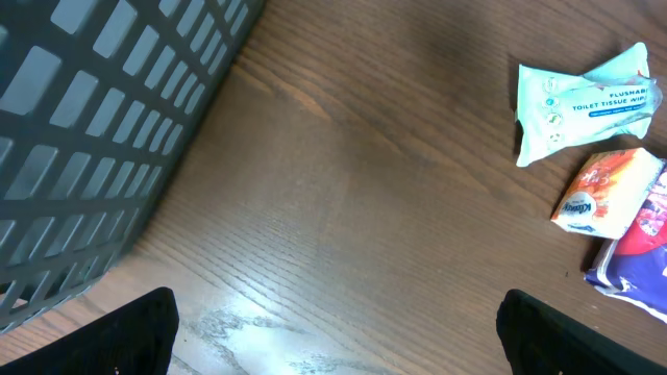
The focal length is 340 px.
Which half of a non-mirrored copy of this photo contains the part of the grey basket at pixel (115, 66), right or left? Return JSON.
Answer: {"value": "left"}
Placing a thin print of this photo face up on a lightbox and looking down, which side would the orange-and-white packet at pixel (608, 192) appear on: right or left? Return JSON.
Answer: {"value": "right"}
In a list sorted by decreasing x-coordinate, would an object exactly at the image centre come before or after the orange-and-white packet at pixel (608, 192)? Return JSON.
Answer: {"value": "after"}
